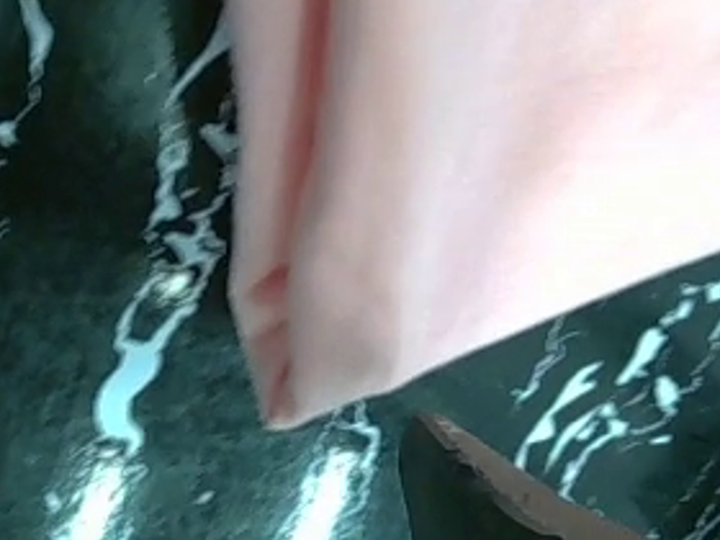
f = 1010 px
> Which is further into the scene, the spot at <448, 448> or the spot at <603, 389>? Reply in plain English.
The spot at <603, 389> is the more distant one.
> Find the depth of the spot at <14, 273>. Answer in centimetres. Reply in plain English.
It's about 13.4 cm away.
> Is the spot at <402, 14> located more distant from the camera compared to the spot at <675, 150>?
no
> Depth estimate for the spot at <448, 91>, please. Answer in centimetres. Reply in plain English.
I'd say 13.7 cm.
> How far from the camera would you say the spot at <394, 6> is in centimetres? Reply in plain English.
I'd estimate 12.5 cm.
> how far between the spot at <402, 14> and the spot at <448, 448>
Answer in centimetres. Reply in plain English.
Estimated: 5.4 cm.
